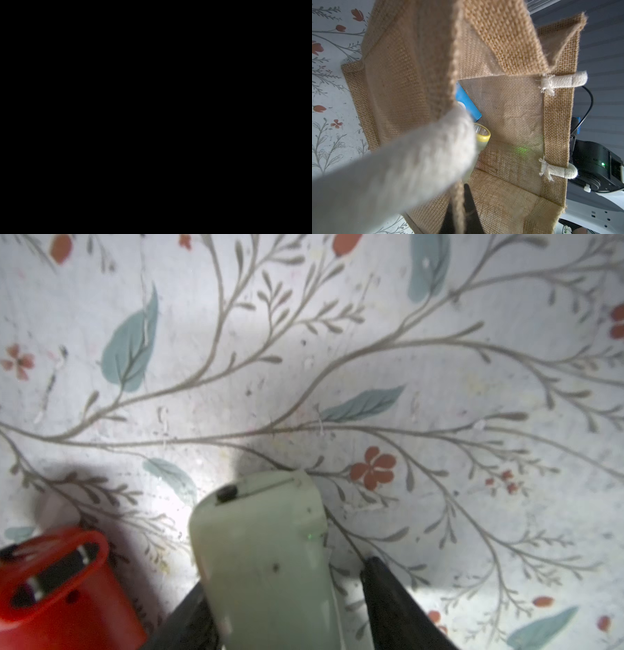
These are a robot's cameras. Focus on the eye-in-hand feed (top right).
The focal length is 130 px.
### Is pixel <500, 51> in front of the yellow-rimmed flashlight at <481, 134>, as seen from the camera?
Yes.

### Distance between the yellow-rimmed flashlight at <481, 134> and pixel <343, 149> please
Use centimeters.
Best guess: 21.7 cm.

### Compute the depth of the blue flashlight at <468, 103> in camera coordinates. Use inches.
Approximately 9.3 in.

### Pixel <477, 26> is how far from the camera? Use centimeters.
6.2 cm or so.

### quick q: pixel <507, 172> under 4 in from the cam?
No.

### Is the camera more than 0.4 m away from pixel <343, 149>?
No.

